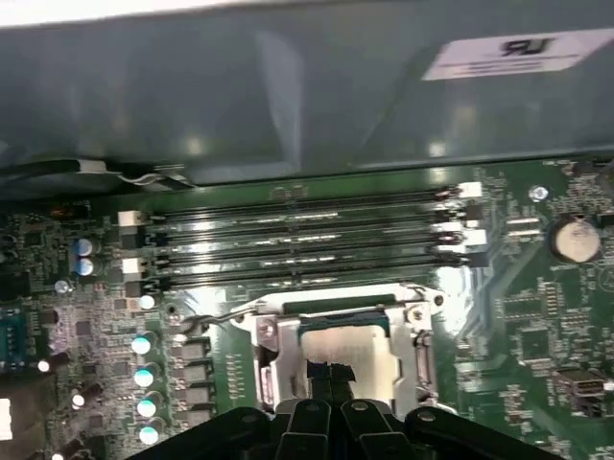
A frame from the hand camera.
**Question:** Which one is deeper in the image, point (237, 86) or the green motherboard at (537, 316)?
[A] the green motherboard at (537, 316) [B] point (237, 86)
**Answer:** A

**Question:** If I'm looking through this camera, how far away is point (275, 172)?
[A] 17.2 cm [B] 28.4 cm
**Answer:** A

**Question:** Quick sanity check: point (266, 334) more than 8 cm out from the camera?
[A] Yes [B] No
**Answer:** A

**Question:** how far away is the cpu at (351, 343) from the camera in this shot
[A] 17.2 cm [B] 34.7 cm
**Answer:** A

